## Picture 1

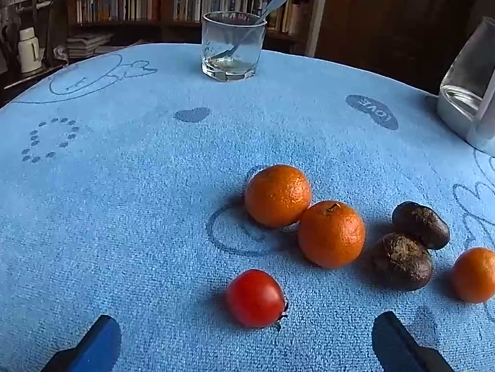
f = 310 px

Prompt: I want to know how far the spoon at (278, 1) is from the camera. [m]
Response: 0.263

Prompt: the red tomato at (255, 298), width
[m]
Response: 0.026

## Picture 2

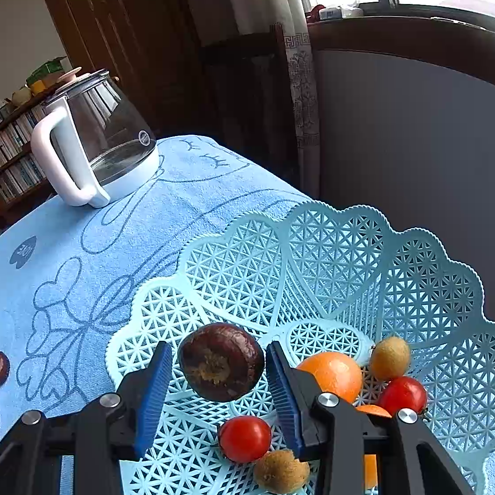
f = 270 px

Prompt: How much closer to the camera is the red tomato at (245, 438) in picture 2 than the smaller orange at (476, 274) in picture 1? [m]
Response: 0.037

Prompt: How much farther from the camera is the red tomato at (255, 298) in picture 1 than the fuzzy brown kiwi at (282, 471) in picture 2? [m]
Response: 0.035

